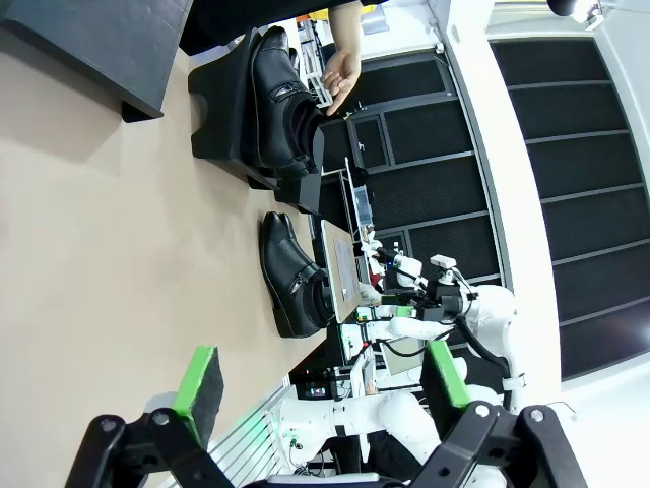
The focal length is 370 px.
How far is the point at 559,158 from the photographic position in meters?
3.953

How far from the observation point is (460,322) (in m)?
0.812

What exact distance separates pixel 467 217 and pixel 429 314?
4.194 metres

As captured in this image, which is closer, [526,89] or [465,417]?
[465,417]

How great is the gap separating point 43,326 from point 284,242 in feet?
1.821

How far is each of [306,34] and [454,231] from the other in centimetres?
311.2

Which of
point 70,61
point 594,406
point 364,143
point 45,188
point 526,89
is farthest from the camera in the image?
point 364,143

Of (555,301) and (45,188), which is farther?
(555,301)

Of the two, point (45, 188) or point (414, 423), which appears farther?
point (414, 423)

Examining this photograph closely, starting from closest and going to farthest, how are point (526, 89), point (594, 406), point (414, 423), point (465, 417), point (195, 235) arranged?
point (465, 417) < point (195, 235) < point (414, 423) < point (594, 406) < point (526, 89)

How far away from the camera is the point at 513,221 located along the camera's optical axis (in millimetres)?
4056

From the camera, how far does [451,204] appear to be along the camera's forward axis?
15.387 feet

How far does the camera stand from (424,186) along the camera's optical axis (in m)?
4.802

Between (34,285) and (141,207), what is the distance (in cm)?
18.1

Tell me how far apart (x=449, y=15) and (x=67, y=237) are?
198.10 inches

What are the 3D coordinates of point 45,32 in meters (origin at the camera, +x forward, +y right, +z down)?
(0.171, -0.196, -0.153)

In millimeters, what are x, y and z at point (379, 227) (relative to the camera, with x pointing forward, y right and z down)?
(4975, 750, -306)

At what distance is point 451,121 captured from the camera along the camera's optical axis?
4.675 metres

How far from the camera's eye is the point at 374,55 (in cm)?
481.5

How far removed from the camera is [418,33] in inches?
182.03

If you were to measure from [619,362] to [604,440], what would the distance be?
1.304 metres

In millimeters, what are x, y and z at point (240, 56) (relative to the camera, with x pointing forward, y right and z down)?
(522, -134, -307)

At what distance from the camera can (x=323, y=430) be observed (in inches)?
36.93
